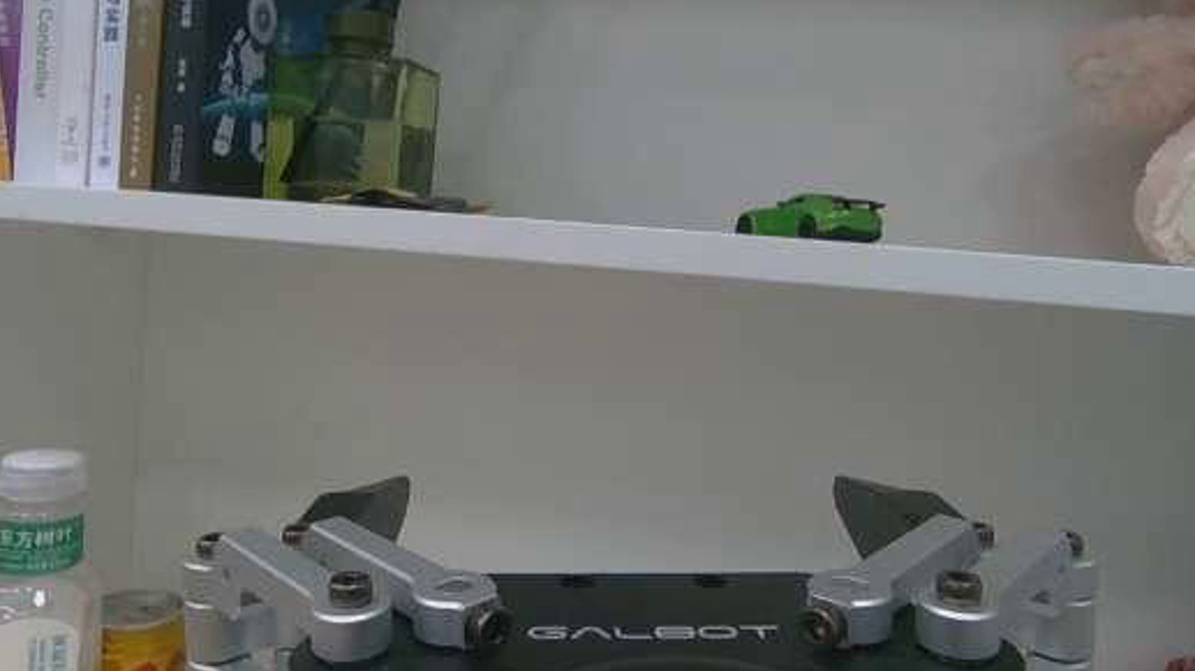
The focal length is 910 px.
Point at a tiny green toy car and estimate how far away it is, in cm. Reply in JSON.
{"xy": [817, 214], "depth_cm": 41.8}
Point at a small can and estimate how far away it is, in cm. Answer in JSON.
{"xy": [144, 655], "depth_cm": 52.9}
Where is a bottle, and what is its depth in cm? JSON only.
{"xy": [31, 644], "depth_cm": 45.0}
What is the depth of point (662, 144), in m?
0.610
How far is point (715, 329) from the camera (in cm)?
60.6
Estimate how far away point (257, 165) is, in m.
0.523
